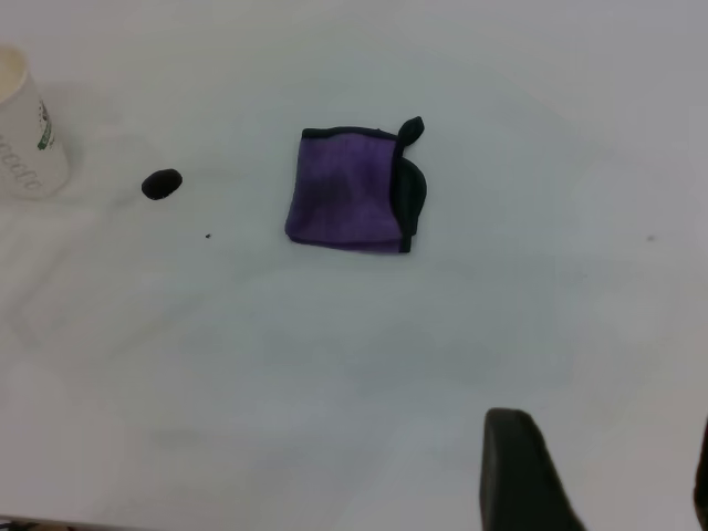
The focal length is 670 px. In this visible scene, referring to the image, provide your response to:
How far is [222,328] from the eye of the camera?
53.0cm

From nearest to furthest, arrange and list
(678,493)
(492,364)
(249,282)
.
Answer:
(678,493) < (492,364) < (249,282)

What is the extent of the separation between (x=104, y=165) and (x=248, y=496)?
0.34 metres

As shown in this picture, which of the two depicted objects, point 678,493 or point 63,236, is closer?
point 678,493

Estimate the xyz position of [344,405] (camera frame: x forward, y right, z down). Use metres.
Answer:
(0.490, -0.002, 0.098)

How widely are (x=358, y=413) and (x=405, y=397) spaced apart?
0.04m

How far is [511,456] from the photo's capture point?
0.10 meters

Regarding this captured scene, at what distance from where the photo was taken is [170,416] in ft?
1.62

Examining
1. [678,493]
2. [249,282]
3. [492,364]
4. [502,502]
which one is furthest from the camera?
[249,282]

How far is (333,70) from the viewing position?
68.1cm

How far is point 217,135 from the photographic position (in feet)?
2.11

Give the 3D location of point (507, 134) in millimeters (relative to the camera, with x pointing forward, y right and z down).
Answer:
(622, 146, -126)

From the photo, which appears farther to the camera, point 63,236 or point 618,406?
point 63,236

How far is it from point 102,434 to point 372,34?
47.1 centimetres

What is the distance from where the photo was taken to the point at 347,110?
0.65 meters

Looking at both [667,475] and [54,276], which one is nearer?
[667,475]

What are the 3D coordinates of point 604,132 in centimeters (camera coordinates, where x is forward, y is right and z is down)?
(61.5, 23.3, -12.6)

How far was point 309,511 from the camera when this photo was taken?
45.1 cm

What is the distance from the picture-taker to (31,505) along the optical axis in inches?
18.28

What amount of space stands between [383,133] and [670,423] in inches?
13.28

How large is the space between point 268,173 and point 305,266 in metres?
0.11

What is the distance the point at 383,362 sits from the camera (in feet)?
1.66

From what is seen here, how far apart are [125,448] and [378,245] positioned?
248mm
